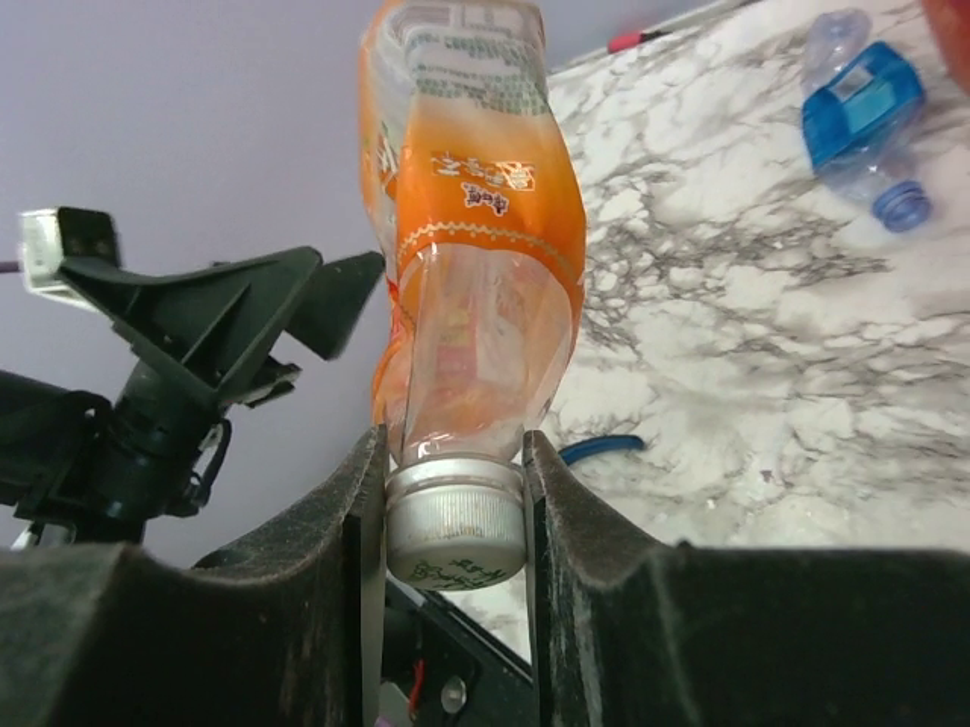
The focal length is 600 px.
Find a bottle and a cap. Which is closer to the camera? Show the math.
Bottle: at (864, 105), depth ≈ 44.5 cm
Cap: at (456, 511), depth ≈ 11.7 cm
Comparison: 11.7 < 44.5
Closer to the camera: cap
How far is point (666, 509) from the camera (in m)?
0.458
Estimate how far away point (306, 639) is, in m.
0.070
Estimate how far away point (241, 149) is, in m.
0.697
